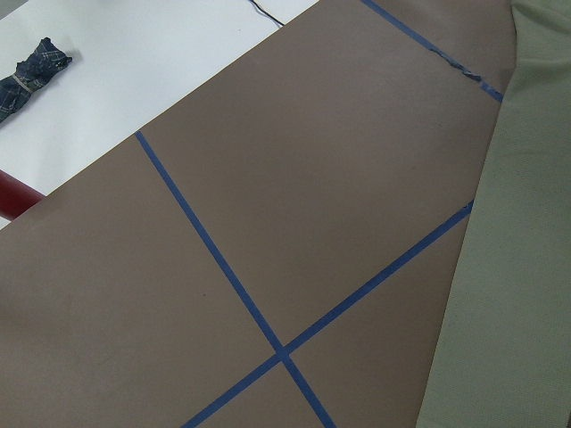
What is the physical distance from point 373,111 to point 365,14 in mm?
178

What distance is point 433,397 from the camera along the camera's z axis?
410 millimetres

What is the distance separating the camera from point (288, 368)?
45.3 cm

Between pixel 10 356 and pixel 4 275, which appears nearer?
pixel 10 356

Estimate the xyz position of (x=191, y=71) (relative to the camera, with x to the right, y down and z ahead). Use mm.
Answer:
(-182, -279, 800)

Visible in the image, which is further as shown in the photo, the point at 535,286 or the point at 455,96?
the point at 455,96

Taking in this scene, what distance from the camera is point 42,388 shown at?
1.668ft

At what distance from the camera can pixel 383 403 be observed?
41.9 cm

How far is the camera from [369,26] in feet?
2.02

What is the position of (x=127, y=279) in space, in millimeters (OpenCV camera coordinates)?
(-207, 82, 541)

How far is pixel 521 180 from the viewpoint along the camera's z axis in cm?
47.5

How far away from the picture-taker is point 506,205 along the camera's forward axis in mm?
468

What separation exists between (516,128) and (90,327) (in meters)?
0.58

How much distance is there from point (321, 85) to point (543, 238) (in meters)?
0.34

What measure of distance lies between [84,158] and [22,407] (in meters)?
0.44

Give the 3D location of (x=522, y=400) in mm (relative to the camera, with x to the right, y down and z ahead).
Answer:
(224, 175, 392)

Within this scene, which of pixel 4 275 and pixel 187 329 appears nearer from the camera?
pixel 187 329

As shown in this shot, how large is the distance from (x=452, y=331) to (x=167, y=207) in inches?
15.25

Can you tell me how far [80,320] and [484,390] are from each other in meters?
0.48

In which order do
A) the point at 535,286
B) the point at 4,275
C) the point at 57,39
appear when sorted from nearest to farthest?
the point at 535,286, the point at 4,275, the point at 57,39

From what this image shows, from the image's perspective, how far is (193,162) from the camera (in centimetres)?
59.1

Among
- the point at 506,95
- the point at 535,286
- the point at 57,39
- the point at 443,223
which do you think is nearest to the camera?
the point at 535,286

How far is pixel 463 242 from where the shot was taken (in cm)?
46.3
